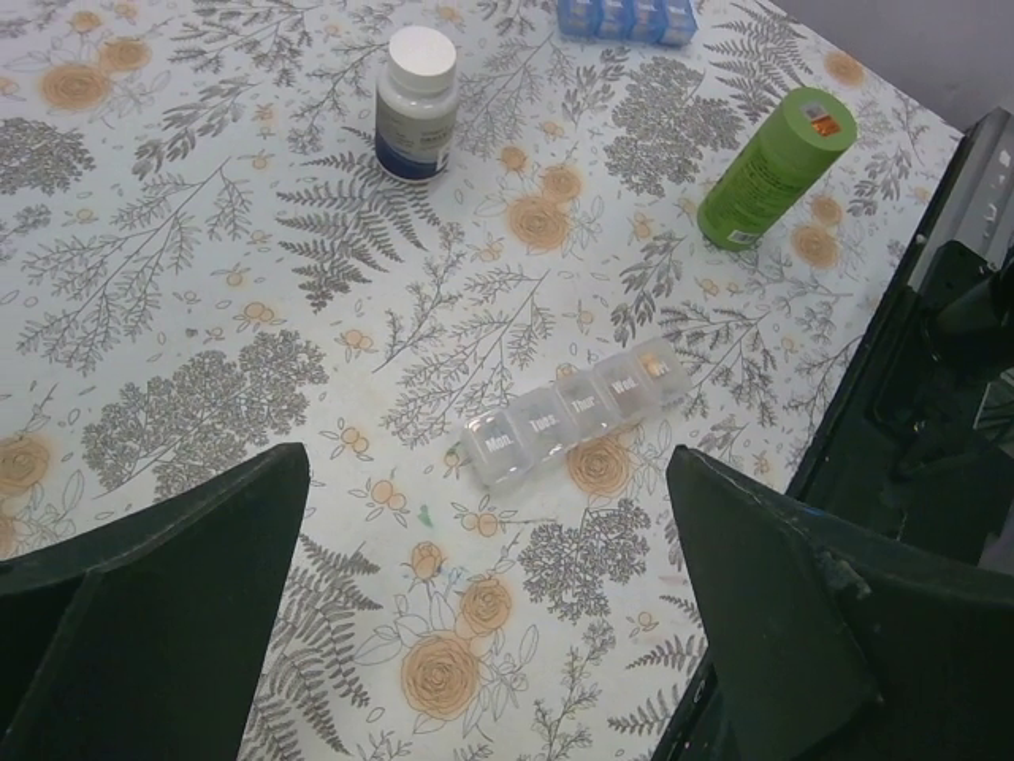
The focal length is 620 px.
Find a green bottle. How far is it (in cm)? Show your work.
Location: (773, 167)
Edges: (747, 145), (801, 196)
Apparent span = sqrt((801 - 747)^2 + (196 - 145)^2) = 74 px
Real span: about 4.7 cm
Depth = focal length * real span / apparent span = 620 * 4.7 / 74 = 39.4 cm
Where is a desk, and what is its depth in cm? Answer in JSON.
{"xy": [190, 286], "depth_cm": 36.2}
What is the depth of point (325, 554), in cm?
32.3
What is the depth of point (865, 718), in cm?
7.3
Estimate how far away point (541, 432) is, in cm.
36.5
